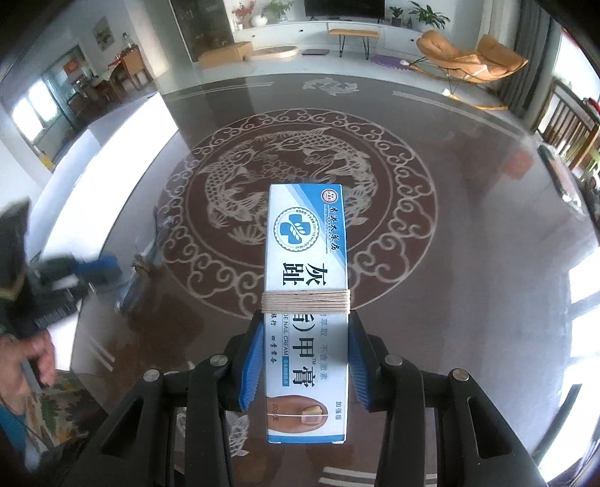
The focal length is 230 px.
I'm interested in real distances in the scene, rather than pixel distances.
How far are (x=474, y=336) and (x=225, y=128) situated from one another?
1.516 ft

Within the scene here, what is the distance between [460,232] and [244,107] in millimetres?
425

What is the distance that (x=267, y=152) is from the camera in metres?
0.298

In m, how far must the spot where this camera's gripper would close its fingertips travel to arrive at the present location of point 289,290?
0.031

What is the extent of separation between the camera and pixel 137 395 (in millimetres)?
53

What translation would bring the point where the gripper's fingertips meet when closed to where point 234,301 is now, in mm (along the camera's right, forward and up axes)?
(-68, 84, -6)

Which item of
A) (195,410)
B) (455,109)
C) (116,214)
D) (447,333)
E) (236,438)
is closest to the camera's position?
(195,410)

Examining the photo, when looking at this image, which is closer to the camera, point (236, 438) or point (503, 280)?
point (236, 438)

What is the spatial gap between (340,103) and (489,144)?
288mm

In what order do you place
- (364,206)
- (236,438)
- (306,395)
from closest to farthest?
1. (306,395)
2. (236,438)
3. (364,206)

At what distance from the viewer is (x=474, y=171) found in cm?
25.6

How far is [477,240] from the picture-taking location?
21.1cm

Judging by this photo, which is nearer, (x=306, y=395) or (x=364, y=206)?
(x=306, y=395)

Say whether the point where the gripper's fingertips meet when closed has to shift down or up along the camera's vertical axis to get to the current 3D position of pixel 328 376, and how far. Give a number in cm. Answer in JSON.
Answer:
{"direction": "down", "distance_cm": 1.9}

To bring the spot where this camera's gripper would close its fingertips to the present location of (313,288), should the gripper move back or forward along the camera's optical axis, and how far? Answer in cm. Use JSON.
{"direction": "back", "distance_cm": 2.2}

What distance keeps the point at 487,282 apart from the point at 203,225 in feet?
1.079

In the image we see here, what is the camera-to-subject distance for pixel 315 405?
92 mm

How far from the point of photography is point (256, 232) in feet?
0.790

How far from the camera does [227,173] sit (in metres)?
0.288

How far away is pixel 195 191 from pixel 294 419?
293mm

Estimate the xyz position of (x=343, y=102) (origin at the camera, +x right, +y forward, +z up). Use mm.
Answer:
(71, 350, 280)

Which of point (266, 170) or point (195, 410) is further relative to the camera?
point (266, 170)

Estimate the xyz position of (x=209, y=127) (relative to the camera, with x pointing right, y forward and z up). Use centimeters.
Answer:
(-17.5, 35.7, 23.9)

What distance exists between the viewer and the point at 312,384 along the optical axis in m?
0.095

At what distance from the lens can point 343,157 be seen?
279 millimetres

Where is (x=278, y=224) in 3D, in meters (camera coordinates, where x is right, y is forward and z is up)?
(-0.013, 0.117, 0.017)

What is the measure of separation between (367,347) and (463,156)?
0.343 m
